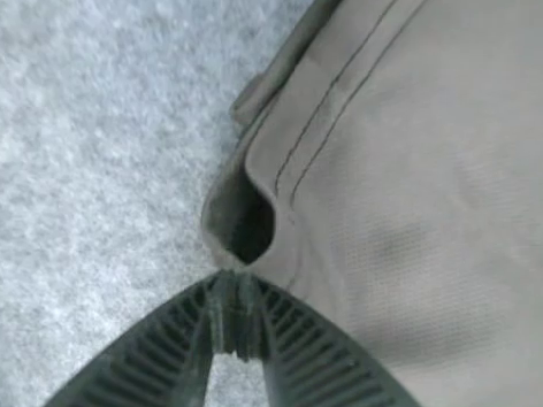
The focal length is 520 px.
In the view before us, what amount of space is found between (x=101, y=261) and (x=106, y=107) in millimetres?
63

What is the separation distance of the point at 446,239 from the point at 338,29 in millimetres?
75

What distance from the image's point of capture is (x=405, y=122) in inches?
6.44

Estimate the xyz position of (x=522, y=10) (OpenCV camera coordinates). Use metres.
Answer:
(0.077, -0.059, 0.157)

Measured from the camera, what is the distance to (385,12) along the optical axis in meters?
0.158

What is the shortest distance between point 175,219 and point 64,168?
0.050 m

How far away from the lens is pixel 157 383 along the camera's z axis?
3.57 inches

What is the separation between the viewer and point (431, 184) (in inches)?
6.53

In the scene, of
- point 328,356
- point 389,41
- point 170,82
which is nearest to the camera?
point 328,356

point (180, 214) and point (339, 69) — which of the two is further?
point (180, 214)

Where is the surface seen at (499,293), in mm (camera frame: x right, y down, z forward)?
(73, 29, 167)

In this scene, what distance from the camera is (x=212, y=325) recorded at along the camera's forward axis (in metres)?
0.113

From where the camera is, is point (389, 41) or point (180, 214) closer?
point (389, 41)

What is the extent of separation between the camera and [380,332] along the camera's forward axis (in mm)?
169

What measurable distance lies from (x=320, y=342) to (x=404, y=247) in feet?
0.246

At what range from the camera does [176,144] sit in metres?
0.210

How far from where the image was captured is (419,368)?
170mm

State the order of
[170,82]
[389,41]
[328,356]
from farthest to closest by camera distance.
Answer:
1. [170,82]
2. [389,41]
3. [328,356]

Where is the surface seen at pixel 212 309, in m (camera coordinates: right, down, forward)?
(-0.013, 0.023, 0.113)

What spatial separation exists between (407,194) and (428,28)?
0.052 meters

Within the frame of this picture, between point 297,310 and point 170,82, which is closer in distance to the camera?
point 297,310

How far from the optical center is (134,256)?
8.52 inches

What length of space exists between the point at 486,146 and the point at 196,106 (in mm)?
110
